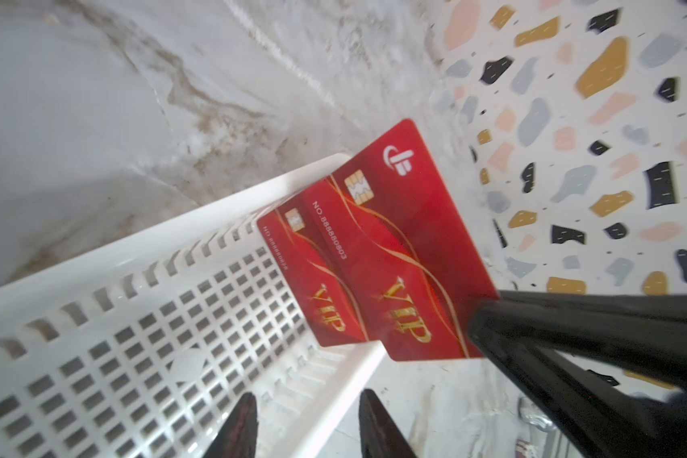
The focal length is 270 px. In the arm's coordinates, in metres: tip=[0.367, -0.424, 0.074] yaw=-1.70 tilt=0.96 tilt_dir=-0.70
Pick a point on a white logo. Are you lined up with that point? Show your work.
White logo: pixel (397, 162)
Spot straight below the gripper: (244, 385)
Gap right in the picture ≈ 0.011 m
Gap up in the picture ≈ 0.076 m
Picture right, in the arm's axes = (cos(yaw), sin(yaw)) = (cos(-1.70), sin(-1.70)) = (-0.129, -0.992)
Picture up, in the arm's axes = (-sin(yaw), cos(yaw)) = (0.992, -0.129)
Move = gap right × picture right + gap up × picture up = 0.011 × (-0.129, -0.992) + 0.076 × (0.992, -0.129) = (0.074, -0.021) m
New position = tip + move = (0.367, -0.424) + (0.074, -0.021) = (0.441, -0.445) m
Distance to move = √(0.074² + (-0.021)²) = 0.077 m
Lined up (within 0.02 m)? 0.077 ≥ 0.02, so no
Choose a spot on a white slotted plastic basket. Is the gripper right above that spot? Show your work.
White slotted plastic basket: pixel (56, 397)
Spot straight below the gripper: (244, 385)
Gap right in the picture ≈ -0.072 m
Gap up in the picture ≈ 0.003 m
Picture right, in the arm's axes = (cos(yaw), sin(yaw)) = (cos(-1.70), sin(-1.70)) = (-0.129, -0.992)
Picture up, in the arm's axes = (-sin(yaw), cos(yaw)) = (0.992, -0.129)
Move = gap right × picture right + gap up × picture up = -0.072 × (-0.129, -0.992) + 0.003 × (0.992, -0.129) = (0.012, 0.071) m
New position = tip + move = (0.367, -0.424) + (0.012, 0.071) = (0.379, -0.353) m
Distance to move = √(0.012² + 0.071²) = 0.072 m
Lined up (within 0.02 m)? 0.072 ≥ 0.02, so no
